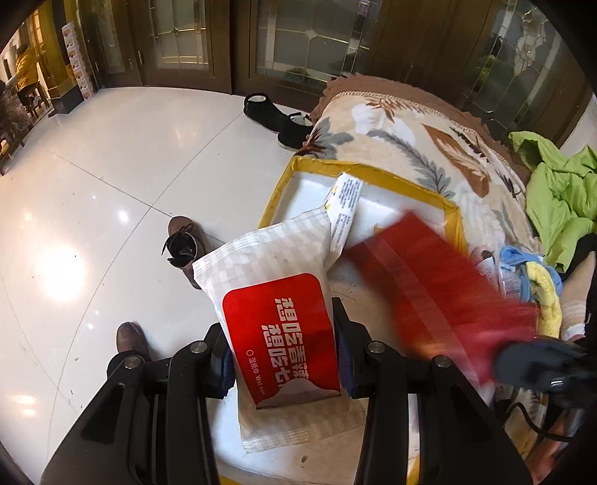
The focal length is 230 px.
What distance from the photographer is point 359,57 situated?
0.678 meters

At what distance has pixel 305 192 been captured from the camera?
0.214 m

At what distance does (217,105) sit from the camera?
992 mm

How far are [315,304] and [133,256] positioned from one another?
711mm

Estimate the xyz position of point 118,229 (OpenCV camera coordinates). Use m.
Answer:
(-0.586, -0.055, 0.641)

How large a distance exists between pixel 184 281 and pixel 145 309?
0.145 meters

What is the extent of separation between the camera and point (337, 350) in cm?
9.0

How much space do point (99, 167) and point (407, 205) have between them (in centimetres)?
120.1

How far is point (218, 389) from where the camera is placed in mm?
64

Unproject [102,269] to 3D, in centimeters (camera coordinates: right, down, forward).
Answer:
(-60.4, 7.9, 57.2)

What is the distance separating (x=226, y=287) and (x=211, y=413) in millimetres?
123

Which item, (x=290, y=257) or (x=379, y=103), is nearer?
(x=290, y=257)

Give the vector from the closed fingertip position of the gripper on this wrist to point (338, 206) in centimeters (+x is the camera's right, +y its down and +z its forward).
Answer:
(3.7, -6.2, 3.2)

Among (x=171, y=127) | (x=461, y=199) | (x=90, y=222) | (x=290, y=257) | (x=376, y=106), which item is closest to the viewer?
(x=290, y=257)

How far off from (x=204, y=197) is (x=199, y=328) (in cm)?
41.9

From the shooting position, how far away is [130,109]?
3.286 ft

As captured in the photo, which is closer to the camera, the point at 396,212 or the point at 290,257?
the point at 290,257

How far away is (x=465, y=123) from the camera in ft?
1.173

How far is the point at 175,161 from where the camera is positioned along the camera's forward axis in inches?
31.21

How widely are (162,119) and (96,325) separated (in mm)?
1003

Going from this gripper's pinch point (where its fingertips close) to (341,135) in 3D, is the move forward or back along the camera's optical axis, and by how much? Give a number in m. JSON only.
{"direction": "forward", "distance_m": 0.155}

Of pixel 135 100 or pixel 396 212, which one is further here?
pixel 135 100

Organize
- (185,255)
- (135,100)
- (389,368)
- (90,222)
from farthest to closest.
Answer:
(135,100) > (90,222) > (185,255) > (389,368)

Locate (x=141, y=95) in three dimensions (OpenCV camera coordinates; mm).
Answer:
(-989, -1019, 1082)

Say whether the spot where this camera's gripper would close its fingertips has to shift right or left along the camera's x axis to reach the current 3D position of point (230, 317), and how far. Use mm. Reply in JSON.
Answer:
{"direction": "left", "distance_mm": 23}

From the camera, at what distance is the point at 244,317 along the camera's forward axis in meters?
0.087

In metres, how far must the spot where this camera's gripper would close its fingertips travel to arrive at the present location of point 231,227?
0.583
